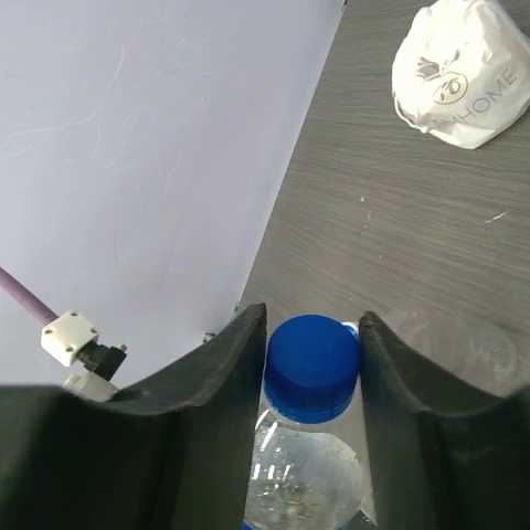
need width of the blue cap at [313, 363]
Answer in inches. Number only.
1.0
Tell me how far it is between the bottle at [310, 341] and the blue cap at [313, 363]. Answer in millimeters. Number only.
7
